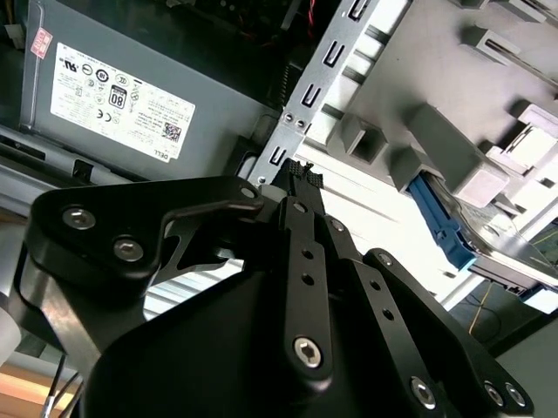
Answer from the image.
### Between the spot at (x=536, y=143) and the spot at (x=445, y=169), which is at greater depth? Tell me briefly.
My answer is the spot at (x=536, y=143).

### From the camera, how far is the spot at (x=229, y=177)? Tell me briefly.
About 4.6 in from the camera.

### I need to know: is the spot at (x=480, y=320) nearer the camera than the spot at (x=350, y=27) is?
nope

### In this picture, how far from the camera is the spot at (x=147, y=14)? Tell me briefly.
Its depth is about 9.0 in.

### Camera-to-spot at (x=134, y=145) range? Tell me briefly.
I'd say 8.2 in.

